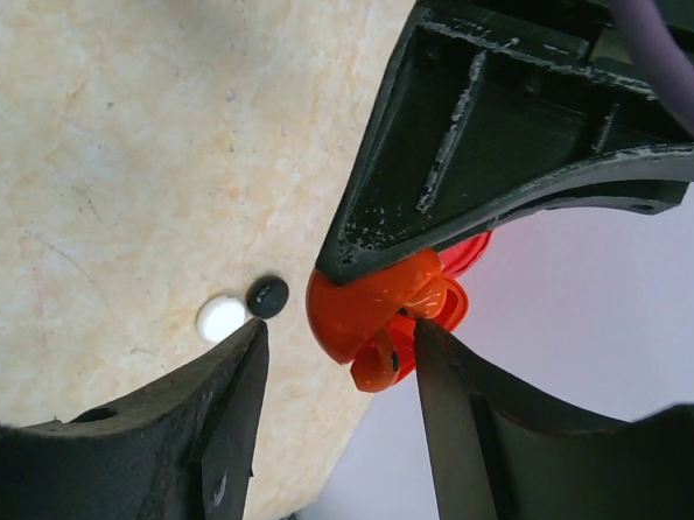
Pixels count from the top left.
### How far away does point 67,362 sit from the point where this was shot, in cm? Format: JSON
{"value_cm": 36.0}

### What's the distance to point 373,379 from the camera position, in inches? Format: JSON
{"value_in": 6.0}

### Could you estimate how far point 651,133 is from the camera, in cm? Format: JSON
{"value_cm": 12.3}

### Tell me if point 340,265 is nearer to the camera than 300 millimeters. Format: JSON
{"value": true}

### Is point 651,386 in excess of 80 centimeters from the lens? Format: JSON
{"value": false}

